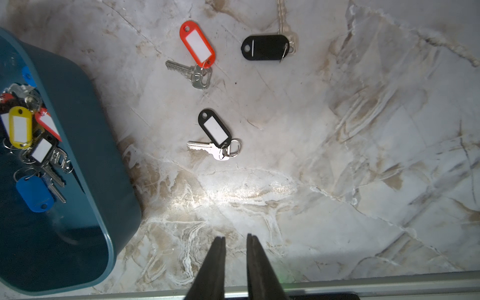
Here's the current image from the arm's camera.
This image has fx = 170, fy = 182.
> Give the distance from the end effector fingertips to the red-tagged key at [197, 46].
7 inches
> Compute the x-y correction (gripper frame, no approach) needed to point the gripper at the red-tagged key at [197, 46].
2 inches left and 4 inches up
